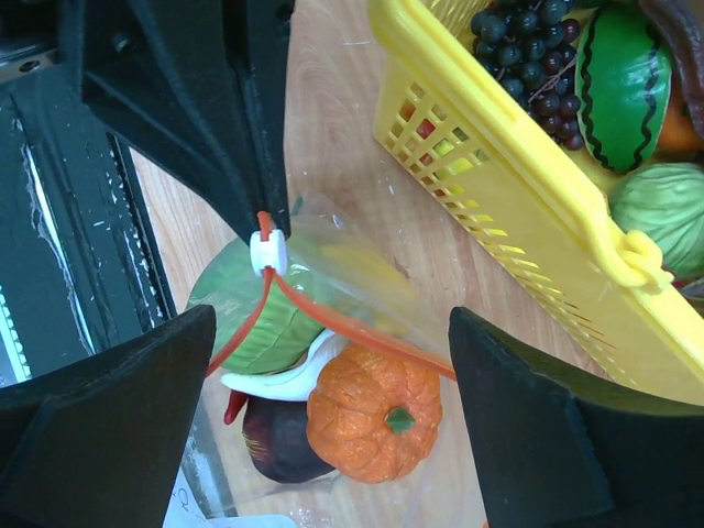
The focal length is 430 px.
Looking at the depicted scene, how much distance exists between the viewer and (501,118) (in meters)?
0.147

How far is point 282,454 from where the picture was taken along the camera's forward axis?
25.5cm

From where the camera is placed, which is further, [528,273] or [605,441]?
[528,273]

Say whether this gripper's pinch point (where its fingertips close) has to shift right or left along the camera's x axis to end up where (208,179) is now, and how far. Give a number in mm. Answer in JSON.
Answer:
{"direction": "left", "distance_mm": 43}

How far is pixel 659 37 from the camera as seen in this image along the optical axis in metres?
0.323

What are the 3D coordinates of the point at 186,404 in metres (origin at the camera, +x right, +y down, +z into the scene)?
(-0.047, 0.042, 0.124)

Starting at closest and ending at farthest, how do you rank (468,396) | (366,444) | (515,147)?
(468,396) → (515,147) → (366,444)

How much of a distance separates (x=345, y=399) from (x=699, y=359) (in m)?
0.154

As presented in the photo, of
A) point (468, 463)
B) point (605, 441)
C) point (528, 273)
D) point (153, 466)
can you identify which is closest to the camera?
point (605, 441)

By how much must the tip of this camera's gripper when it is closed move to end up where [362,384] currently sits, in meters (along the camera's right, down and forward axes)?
(0.013, 0.044, 0.071)

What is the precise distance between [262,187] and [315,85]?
0.264 meters

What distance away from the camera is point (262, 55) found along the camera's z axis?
0.118m

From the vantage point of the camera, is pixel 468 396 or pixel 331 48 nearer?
pixel 468 396

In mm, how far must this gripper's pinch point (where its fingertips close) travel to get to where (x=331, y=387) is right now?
89

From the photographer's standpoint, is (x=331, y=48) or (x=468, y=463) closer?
(x=331, y=48)

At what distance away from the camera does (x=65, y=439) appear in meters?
0.071

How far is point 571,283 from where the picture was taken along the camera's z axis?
0.264 meters

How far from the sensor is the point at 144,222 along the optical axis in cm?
36.7

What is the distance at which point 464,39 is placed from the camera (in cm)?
35.8

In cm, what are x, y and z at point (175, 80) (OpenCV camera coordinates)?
(-4.2, -4.4, 10.4)

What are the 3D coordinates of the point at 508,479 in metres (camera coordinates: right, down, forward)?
(0.036, 0.049, 0.095)

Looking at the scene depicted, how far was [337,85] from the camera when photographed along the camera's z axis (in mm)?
376

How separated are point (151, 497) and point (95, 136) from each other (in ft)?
1.124

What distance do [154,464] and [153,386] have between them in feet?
0.064

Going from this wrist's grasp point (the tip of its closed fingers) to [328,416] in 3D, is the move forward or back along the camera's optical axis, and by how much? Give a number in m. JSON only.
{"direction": "forward", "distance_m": 0.071}

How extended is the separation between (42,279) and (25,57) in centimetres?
29.3

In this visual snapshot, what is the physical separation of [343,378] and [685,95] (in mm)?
333
